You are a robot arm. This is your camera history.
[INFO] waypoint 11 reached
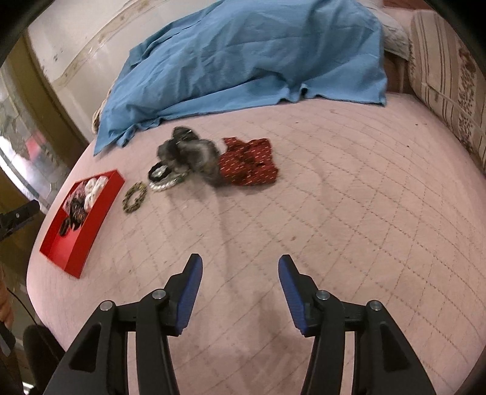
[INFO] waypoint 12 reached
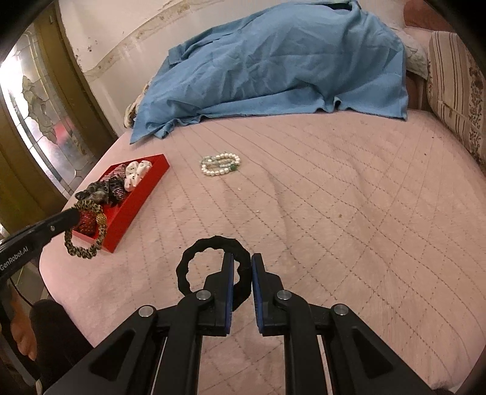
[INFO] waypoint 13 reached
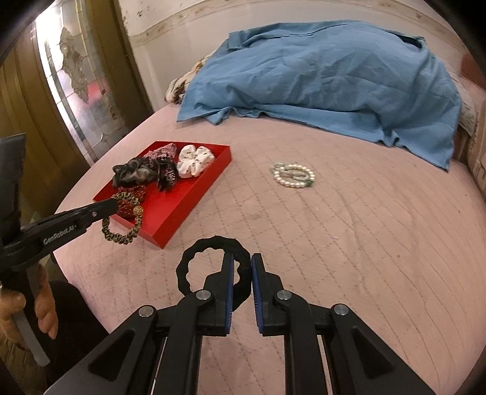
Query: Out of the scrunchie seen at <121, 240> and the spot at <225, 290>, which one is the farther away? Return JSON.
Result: {"value": "scrunchie seen at <121, 240>"}
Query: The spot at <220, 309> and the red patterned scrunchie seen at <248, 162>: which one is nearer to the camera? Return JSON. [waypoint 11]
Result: {"value": "spot at <220, 309>"}
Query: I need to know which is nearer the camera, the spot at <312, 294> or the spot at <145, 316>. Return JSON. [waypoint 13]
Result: {"value": "spot at <145, 316>"}
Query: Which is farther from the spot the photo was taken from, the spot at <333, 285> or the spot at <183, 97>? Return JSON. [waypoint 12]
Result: {"value": "spot at <183, 97>"}
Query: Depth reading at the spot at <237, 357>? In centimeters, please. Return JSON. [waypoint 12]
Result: {"value_cm": 13.2}
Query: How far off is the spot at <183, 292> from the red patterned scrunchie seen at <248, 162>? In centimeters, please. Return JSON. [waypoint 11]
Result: {"value_cm": 18.3}
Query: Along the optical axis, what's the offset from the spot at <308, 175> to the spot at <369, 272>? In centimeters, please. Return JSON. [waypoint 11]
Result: {"value_cm": -9.1}
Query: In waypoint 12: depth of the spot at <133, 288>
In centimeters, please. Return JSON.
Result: {"value_cm": 20.6}
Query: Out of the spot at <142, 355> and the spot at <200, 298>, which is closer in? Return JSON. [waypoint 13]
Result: {"value": "spot at <142, 355>"}
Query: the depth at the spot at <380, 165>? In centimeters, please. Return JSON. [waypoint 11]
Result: {"value_cm": 20.5}
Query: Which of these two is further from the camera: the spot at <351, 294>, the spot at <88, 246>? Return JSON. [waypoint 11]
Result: {"value": "spot at <88, 246>"}
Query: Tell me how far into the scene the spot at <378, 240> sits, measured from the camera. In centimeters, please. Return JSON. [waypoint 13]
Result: {"value_cm": 21.8}
